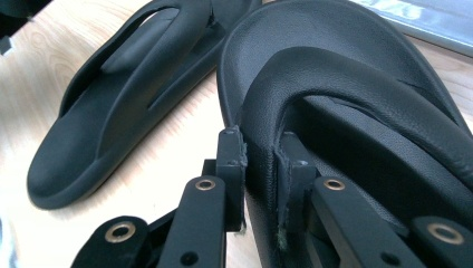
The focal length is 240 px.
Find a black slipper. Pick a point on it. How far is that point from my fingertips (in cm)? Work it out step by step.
Where the fingertips would meet: at (255, 148), depth ~ 11.2 cm
Black slipper: at (135, 78), depth ~ 18.4 cm
Ahead = object depth - fingertip depth = 18.4 - 11.2 = 7.2 cm
Right of the fingertips ~ -8.5 cm
Down from the fingertips ~ -4.8 cm
Distance = sqrt(ahead**2 + right**2 + down**2) = sqrt(7.2**2 + (-8.5)**2 + (-4.8)**2) = 12.1 cm
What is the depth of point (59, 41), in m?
0.357
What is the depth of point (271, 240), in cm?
8.5
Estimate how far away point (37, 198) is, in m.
0.204
